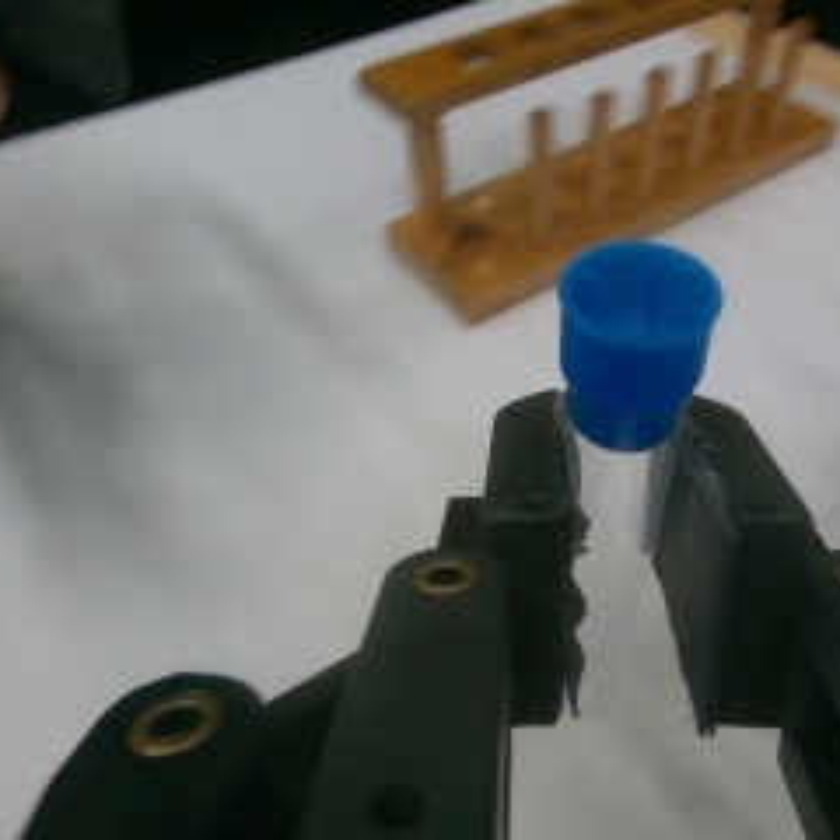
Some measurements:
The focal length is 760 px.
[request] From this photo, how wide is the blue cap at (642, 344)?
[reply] 1.2 cm.
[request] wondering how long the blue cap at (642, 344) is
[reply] 1.9 cm.
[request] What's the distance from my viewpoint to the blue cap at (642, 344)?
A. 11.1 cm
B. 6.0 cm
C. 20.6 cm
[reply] B
